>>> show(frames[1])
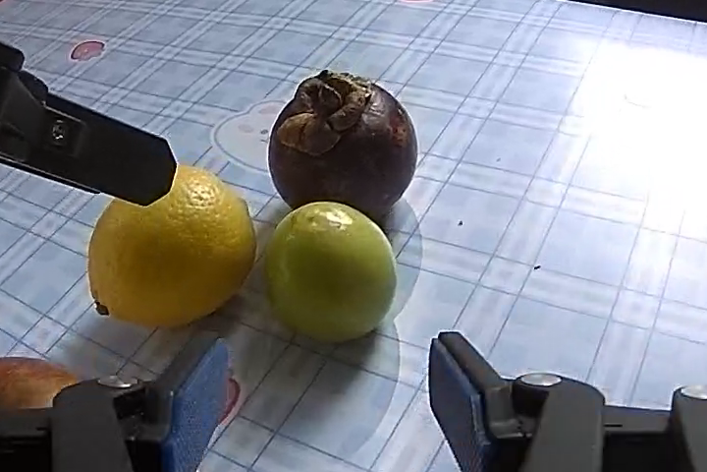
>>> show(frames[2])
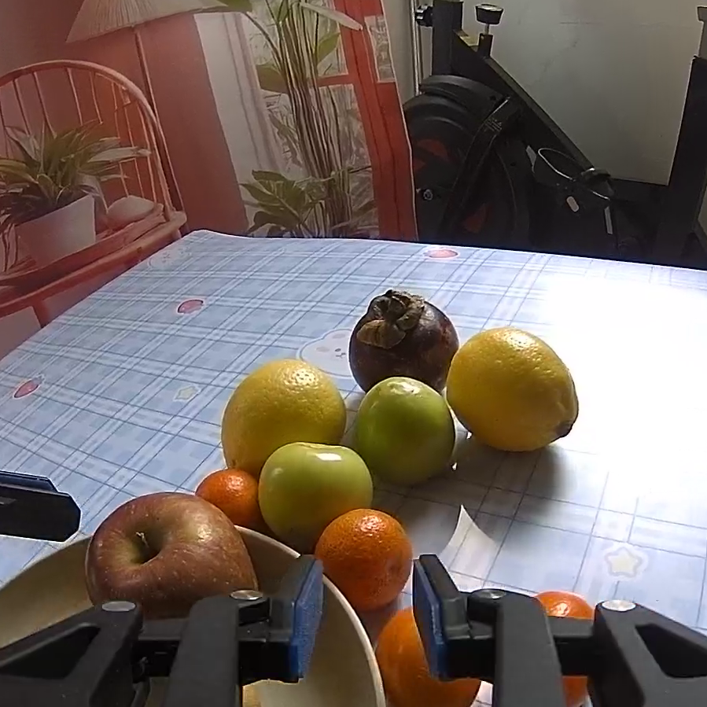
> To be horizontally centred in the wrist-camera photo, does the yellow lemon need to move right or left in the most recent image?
Left.
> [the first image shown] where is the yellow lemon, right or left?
Left.
